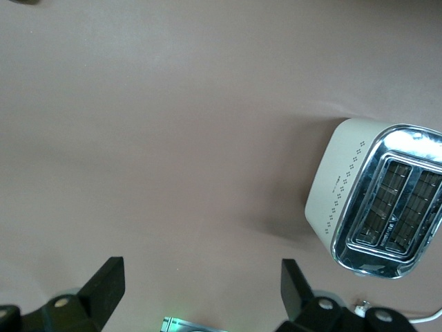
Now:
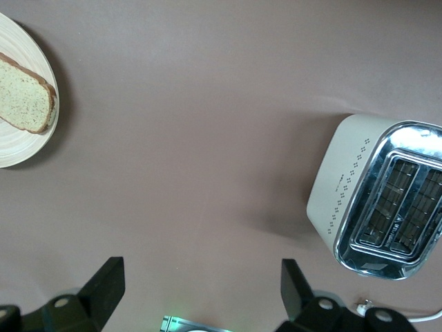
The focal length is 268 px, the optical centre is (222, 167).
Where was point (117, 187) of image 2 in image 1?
[120, 188]
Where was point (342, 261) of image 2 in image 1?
[339, 260]
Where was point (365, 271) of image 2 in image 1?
[362, 270]
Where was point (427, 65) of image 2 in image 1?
[420, 71]
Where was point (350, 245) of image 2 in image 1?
[347, 244]
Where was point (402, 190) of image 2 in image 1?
[396, 191]
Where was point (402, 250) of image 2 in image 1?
[397, 249]
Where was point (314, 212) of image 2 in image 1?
[312, 213]
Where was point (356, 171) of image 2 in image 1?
[352, 172]
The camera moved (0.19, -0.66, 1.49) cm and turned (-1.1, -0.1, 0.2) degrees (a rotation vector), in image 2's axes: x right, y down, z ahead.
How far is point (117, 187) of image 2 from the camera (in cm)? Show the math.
Match in image 1: (120, 188)
Lens distortion: small
Without the rotation = (120, 188) rotated by (1.1, 0.1, -0.2) degrees = (121, 183)
Parallax in x = 121 − 117 = 4 px, too small to triangulate
Estimated depth ≈ 58.2 cm
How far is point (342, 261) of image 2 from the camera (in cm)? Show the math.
Match in image 1: (339, 260)
Lens distortion: small
Without the rotation = (339, 260) rotated by (1.1, 0.1, -0.2) degrees = (339, 254)
Parallax in y = 254 − 261 = -7 px, too small to triangulate
Estimated depth ≈ 42.3 cm
